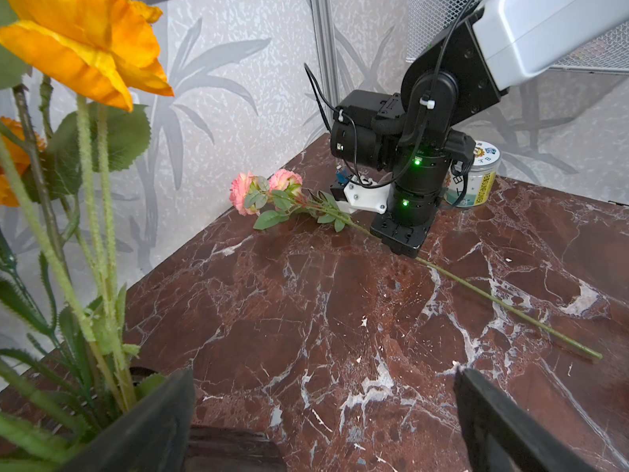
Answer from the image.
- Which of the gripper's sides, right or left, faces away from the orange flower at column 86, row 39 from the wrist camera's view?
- Right.
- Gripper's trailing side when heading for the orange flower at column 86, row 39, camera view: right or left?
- Right.
